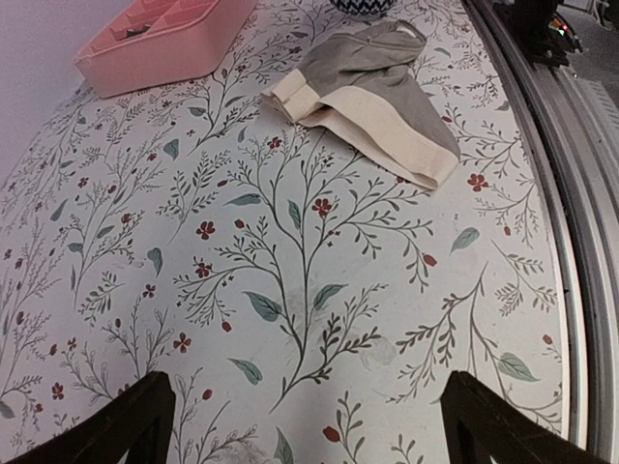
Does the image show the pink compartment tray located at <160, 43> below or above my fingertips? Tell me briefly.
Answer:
In the image, the pink compartment tray located at <160, 43> is above the fingertips.
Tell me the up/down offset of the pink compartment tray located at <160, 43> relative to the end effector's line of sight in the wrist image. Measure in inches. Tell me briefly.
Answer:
5.8 in up.
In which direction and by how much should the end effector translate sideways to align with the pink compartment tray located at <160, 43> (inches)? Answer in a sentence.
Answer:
My estimate is 7.1 in left.
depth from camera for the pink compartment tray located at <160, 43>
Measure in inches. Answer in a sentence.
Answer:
That's 13.1 in.
